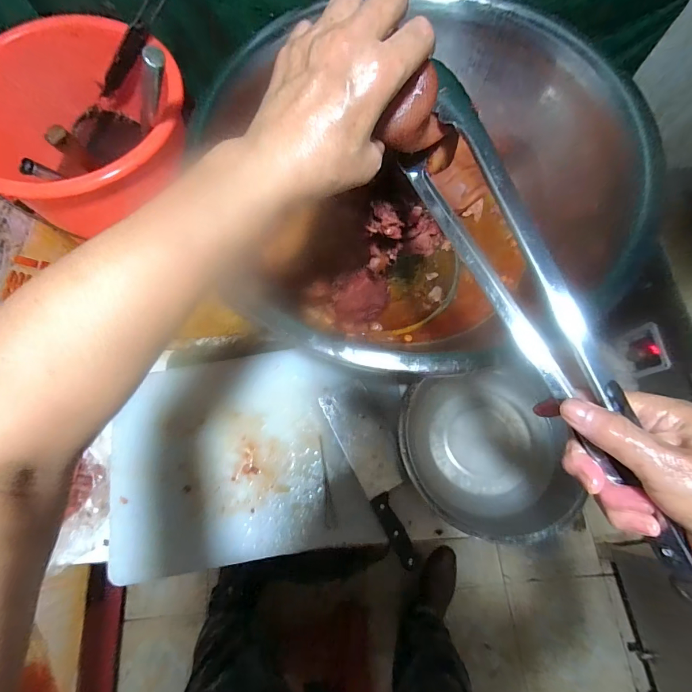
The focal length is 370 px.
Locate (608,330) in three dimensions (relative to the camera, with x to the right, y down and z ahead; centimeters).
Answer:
(86.3, -4.9, 123.4)

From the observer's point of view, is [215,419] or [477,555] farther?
[477,555]

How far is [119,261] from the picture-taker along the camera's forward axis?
0.605 ft

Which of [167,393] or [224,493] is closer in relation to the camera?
[224,493]

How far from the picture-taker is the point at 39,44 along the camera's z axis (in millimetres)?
626

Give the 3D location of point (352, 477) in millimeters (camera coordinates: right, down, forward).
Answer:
(10, 210, 578)

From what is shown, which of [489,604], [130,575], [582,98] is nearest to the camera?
[130,575]

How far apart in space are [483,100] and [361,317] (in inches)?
19.22

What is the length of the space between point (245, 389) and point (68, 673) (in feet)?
2.383

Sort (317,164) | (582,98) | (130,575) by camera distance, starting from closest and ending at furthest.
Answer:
(317,164)
(130,575)
(582,98)

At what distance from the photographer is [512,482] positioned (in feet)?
1.962

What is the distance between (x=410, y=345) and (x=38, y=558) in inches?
21.53

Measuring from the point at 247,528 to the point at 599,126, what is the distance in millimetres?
827

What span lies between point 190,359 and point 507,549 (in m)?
1.140

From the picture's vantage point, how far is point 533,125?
26.47 inches

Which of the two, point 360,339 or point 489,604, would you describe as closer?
point 360,339

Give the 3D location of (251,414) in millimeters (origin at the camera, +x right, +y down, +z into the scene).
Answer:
(-166, 119, 626)

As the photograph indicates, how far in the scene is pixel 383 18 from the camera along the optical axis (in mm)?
212

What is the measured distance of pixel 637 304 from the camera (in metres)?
1.117

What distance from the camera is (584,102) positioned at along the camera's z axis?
58.9 centimetres

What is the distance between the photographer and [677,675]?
38.29 inches

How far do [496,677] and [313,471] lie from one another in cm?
100.8

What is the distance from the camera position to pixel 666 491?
0.208 meters
